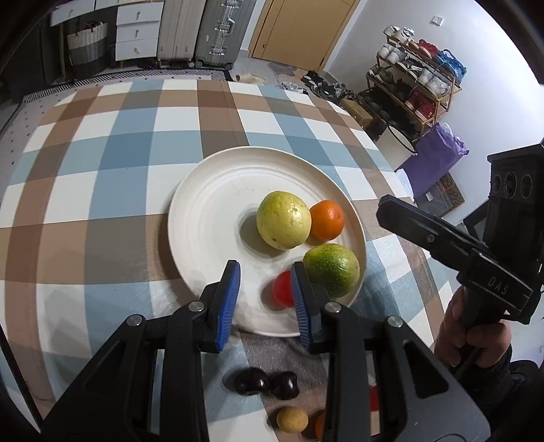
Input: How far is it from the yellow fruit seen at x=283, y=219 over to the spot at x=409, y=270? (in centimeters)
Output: I'd say 23.1 centimeters.
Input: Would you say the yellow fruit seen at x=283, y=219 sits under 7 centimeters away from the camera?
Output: nope
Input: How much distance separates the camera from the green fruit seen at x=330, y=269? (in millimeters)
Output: About 156 millimeters.
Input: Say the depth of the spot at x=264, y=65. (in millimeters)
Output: Roughly 1683 millimeters.
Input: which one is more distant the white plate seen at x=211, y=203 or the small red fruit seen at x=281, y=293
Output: It's the white plate.
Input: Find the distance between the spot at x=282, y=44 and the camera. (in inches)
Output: It's about 65.7 inches away.
